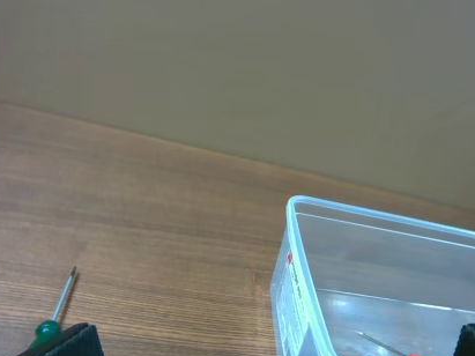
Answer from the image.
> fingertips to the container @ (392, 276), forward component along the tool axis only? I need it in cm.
Around 25.0 cm
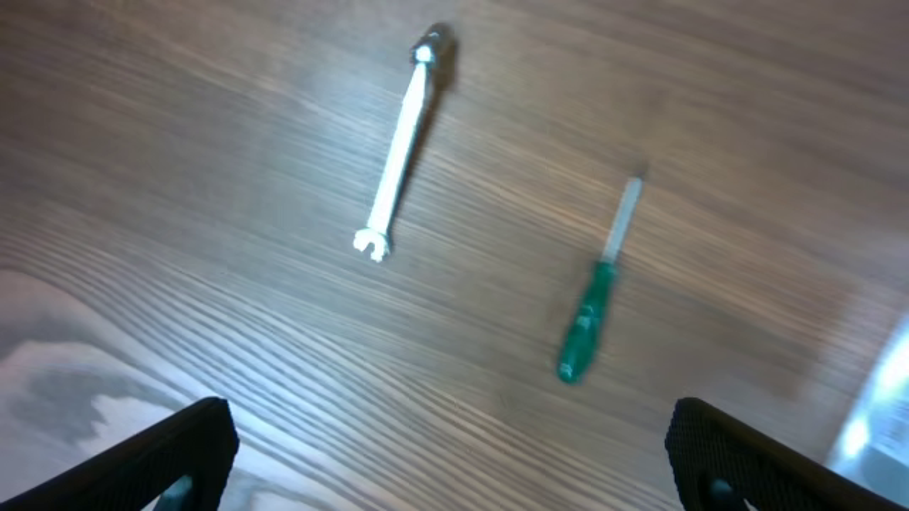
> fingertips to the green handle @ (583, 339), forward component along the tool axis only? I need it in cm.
Around 14.4 cm
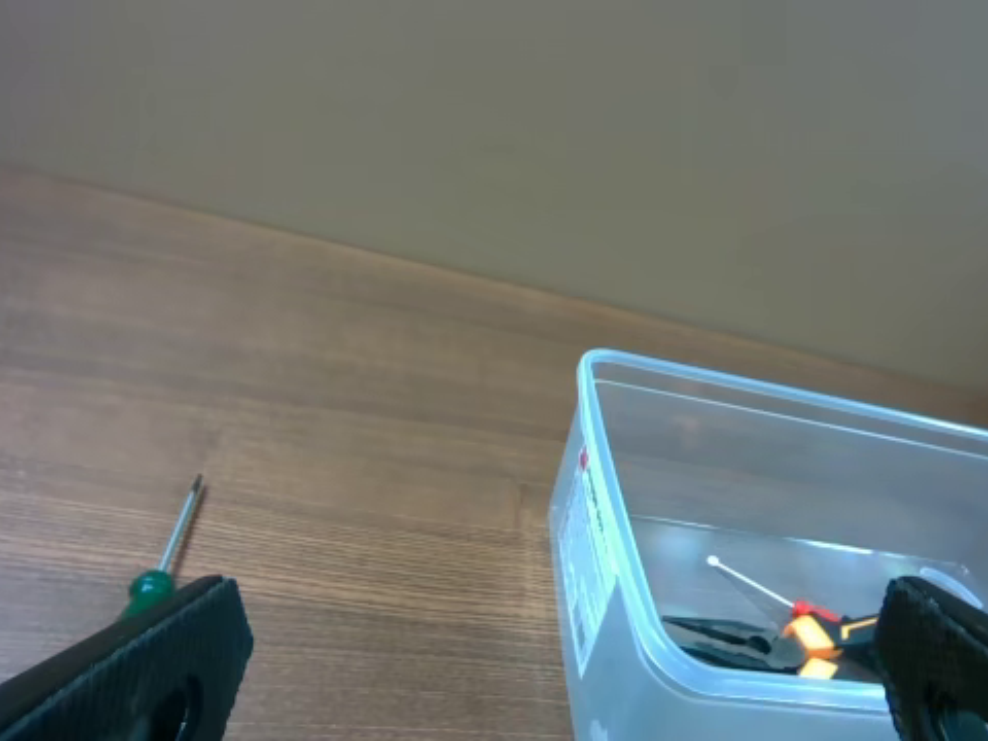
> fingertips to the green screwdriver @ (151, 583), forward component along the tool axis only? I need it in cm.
Around 12.2 cm
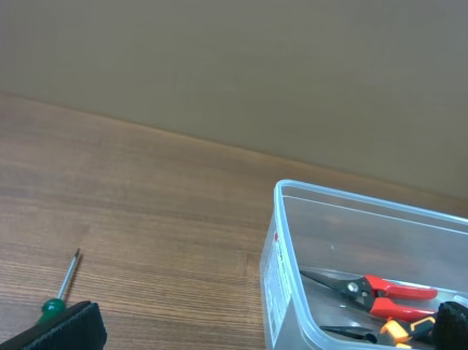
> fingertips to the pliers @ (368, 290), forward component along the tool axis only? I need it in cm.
Around 21.6 cm
